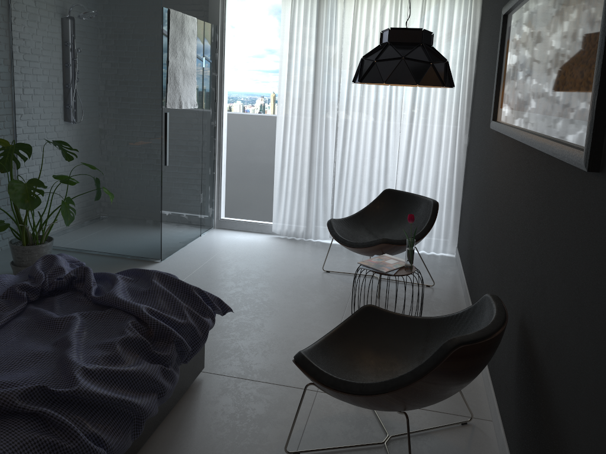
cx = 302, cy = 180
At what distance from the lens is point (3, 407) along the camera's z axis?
1505 millimetres

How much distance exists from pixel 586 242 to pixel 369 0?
3.84 meters

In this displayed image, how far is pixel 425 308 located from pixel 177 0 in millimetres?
3883

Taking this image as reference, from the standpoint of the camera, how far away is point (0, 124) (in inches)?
174

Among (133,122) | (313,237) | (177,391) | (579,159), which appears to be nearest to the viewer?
(579,159)

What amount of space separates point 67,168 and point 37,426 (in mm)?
3363

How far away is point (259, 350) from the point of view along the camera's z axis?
3.06m

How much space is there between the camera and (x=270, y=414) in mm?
2457

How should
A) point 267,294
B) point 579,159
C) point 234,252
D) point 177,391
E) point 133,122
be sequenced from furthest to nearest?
point 234,252, point 133,122, point 267,294, point 177,391, point 579,159

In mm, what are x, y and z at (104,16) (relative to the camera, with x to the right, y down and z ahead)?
(-1607, -1325, 4230)

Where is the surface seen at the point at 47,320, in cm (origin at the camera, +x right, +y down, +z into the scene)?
(-101, 56, 207)

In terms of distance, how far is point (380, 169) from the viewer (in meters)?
5.08

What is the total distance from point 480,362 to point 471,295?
1886 mm

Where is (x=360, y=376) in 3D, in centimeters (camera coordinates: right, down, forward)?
(25, 86, 229)

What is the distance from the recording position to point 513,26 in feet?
9.38

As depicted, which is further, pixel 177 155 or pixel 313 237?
pixel 313 237

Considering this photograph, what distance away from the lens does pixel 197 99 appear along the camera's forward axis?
4.91 metres

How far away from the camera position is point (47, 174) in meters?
4.57

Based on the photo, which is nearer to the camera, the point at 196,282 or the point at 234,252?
the point at 196,282

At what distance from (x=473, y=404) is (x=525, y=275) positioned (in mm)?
896

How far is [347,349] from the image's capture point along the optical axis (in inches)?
96.3

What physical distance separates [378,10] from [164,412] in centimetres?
390

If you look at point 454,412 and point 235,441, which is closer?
point 235,441
